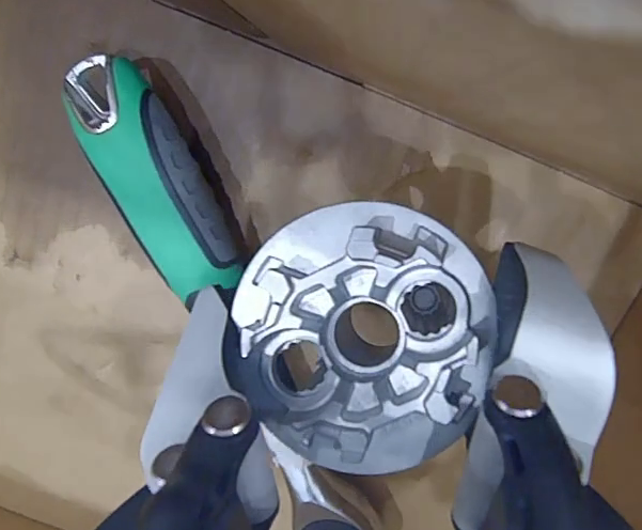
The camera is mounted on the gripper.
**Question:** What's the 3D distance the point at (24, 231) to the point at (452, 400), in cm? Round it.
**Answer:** Approximately 16 centimeters

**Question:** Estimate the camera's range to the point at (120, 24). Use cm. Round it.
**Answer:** Approximately 17 centimeters

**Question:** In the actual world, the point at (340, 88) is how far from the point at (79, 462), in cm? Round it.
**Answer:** Approximately 18 centimeters

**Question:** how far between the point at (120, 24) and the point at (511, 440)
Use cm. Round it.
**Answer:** Approximately 17 centimeters

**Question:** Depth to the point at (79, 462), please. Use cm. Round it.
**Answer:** Approximately 22 centimeters

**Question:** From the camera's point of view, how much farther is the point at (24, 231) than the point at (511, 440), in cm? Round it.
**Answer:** Approximately 12 centimeters

